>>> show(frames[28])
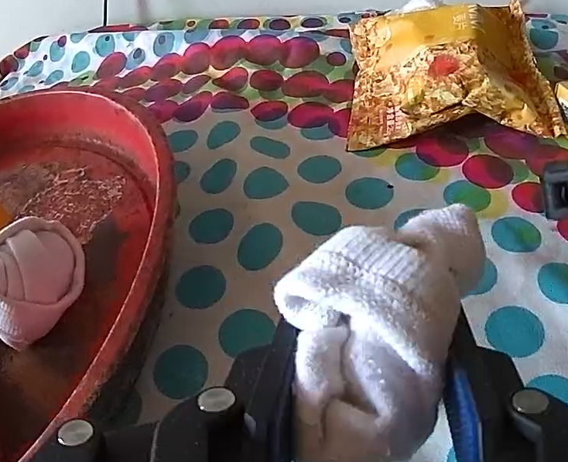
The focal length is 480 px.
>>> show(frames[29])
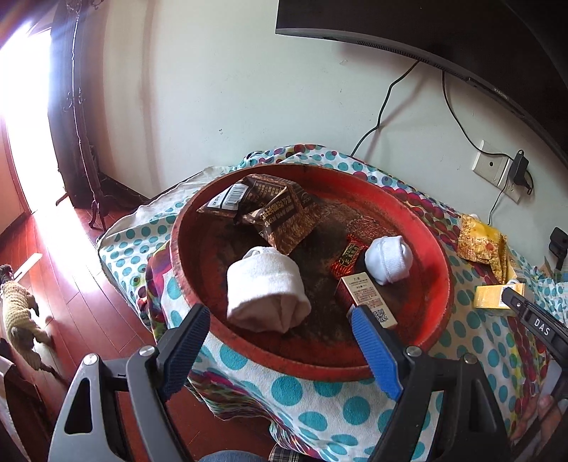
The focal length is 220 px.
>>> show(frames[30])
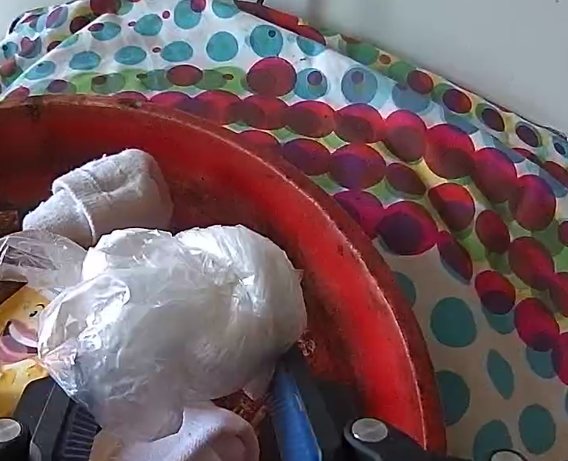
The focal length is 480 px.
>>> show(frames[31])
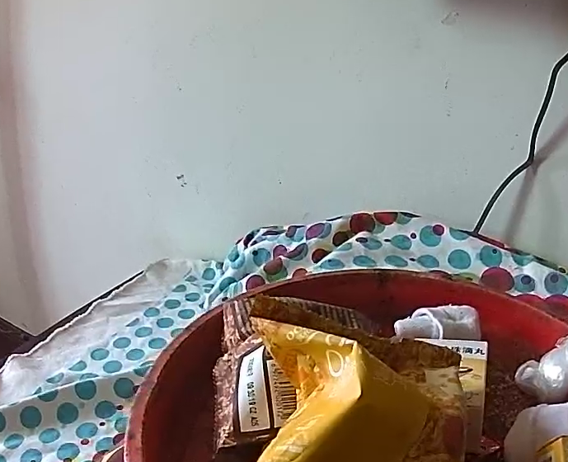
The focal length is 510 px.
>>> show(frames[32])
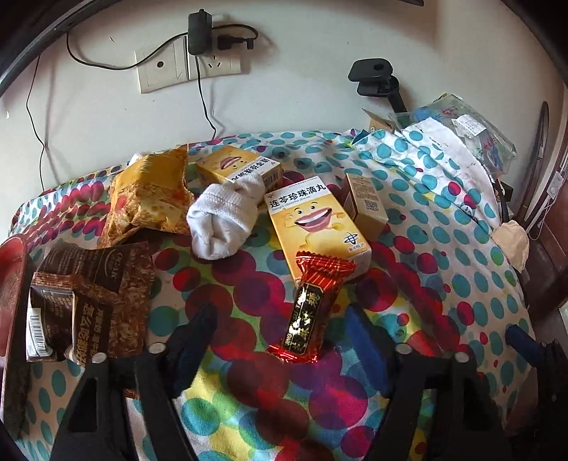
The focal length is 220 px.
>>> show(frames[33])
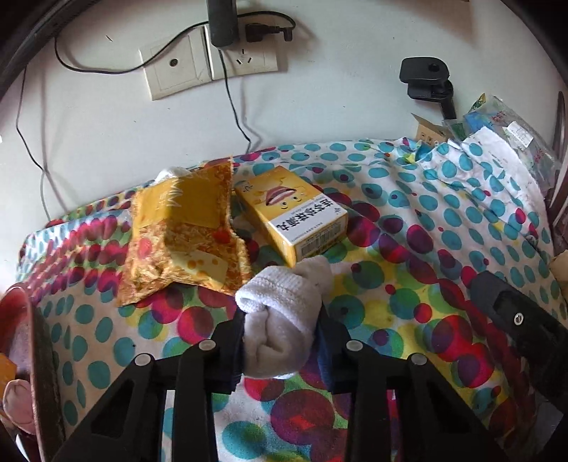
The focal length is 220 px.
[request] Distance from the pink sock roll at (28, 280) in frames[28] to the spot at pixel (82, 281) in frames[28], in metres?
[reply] 0.032 meters.
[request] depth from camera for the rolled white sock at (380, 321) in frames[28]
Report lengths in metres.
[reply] 0.090 meters.
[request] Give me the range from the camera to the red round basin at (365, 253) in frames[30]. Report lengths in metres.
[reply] 0.189 meters.
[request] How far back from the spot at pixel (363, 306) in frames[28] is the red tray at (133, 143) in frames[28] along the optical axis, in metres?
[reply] 0.186 meters.
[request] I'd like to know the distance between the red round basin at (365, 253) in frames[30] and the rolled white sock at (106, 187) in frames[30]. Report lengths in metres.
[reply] 0.112 meters.
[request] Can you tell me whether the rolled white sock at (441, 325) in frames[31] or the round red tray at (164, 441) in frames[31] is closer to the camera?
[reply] The round red tray.
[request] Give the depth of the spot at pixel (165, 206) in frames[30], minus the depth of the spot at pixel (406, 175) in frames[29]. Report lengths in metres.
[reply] -0.238 meters.
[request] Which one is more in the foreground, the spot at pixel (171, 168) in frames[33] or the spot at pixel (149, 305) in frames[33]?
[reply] The spot at pixel (149, 305) in frames[33].
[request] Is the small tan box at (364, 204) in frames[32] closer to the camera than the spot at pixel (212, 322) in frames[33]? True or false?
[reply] False.
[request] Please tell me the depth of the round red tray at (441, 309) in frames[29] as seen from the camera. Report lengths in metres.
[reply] 0.167 meters.
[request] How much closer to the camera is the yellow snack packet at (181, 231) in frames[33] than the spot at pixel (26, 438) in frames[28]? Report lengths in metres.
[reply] 0.035 meters.
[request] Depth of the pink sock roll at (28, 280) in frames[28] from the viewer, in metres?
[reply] 0.182 meters.
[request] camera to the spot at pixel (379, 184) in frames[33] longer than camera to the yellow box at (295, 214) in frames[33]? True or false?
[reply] True.
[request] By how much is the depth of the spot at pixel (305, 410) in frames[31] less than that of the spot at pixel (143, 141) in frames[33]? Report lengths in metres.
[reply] 0.053 meters.
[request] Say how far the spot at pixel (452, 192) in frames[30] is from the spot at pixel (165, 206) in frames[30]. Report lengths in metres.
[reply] 0.161 meters.
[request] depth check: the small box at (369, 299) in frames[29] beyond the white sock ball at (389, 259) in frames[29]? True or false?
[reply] False.
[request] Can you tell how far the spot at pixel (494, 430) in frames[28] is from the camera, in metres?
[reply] 0.068 meters.
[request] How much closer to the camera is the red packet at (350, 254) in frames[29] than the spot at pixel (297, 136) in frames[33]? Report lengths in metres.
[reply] 0.068 meters.
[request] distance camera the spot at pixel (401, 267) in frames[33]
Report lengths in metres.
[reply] 0.143 meters.
